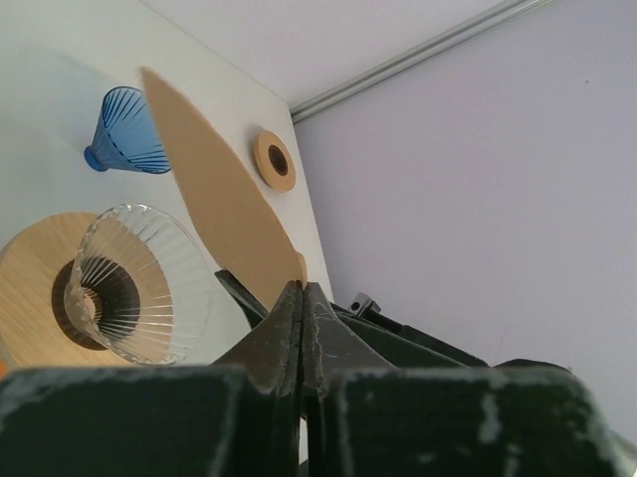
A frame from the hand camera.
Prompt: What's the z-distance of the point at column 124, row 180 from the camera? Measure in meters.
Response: 0.495m

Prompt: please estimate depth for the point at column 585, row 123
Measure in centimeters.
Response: 75.7cm

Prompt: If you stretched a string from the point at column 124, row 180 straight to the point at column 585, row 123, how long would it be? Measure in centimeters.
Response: 75.5cm

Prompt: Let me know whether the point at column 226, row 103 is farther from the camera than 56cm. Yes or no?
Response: Yes

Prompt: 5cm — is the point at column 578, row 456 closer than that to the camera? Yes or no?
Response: Yes

